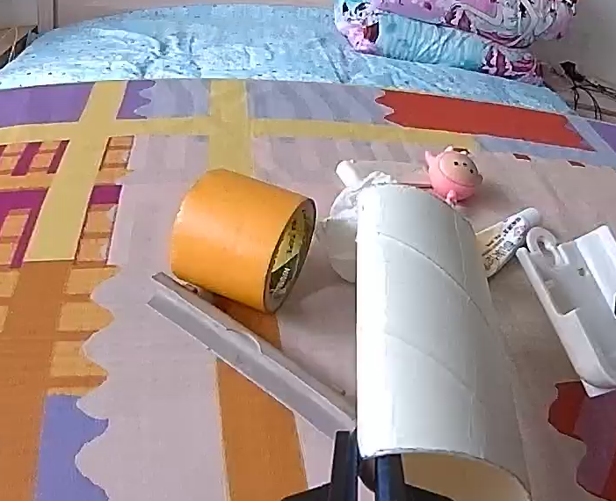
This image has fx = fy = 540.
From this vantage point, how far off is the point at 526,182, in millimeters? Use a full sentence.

The point at 526,182 sits 337 mm from the camera.

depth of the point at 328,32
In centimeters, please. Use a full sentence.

Measured from the camera, the point at 328,32 is 158.2 cm away.

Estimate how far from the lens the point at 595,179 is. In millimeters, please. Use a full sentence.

From the lens, the point at 595,179 is about 360 mm away.

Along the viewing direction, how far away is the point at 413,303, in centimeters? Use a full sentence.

The camera sees the point at 413,303 at a depth of 13.8 cm.

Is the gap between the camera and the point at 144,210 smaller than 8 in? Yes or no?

no

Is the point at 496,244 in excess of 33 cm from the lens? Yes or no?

no

